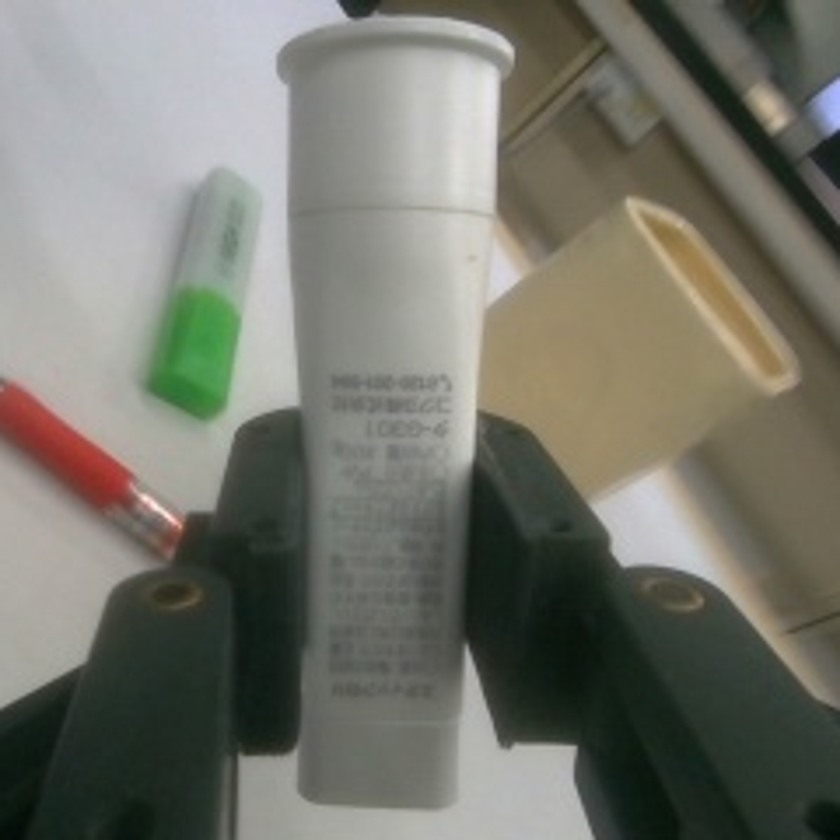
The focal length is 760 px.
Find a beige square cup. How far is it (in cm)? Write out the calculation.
Location: (638, 351)
Opposite edges: (547, 261), (692, 446)
Span in the image = √((692 - 547)² + (446 - 261)²) = 235 px
Actual span ≈ 8.0 cm
Distance = focal length × actual span / span in the image = 760 × 8.0 / 235 = 25.9 cm
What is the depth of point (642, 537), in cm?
39.8
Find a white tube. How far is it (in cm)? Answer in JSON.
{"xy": [393, 316], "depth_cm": 8.4}
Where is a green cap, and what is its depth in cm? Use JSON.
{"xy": [204, 299], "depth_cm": 24.3}
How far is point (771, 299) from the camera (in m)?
1.430
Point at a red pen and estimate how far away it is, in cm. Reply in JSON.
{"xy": [50, 449], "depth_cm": 18.3}
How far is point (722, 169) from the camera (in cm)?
140.1
